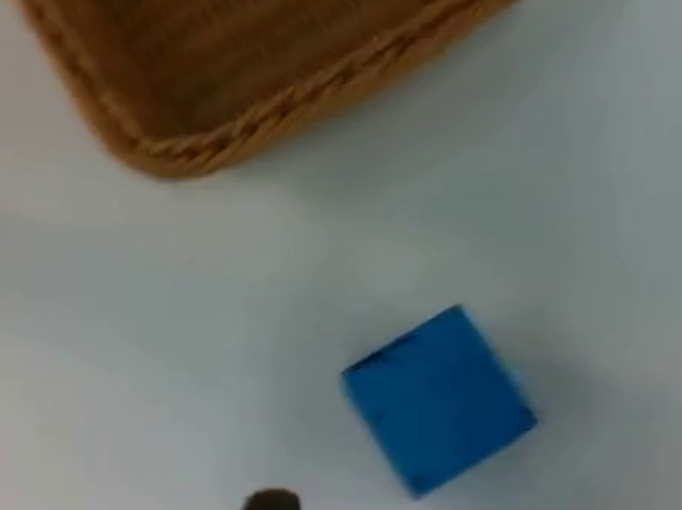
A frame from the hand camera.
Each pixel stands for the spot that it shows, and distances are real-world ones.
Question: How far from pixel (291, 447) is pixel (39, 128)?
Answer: 17.5 cm

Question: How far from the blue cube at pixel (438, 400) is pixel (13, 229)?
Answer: 19.6 cm

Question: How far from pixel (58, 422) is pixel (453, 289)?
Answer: 16.6 cm

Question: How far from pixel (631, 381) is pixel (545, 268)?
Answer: 5.6 cm

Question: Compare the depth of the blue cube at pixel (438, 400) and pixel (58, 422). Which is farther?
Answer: pixel (58, 422)

